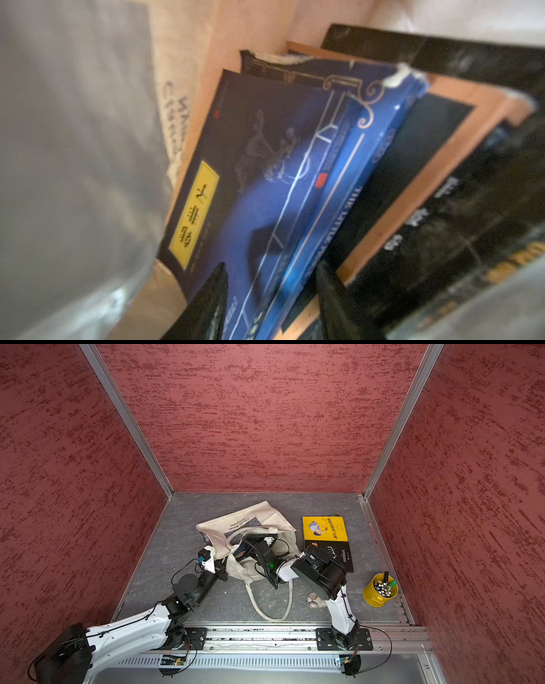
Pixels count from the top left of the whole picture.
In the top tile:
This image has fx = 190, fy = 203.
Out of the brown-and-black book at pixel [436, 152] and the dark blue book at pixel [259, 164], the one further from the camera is the dark blue book.
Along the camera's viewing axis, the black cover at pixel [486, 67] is 7.2 cm out.
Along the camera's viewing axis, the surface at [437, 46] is 8.5 cm out.
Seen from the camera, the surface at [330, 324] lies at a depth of 7.7 cm.
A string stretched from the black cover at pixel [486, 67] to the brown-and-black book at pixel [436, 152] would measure 3.8 cm.
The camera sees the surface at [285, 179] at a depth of 9.8 cm.
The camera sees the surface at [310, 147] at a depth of 8.9 cm.
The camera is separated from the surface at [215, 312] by 7.6 cm.
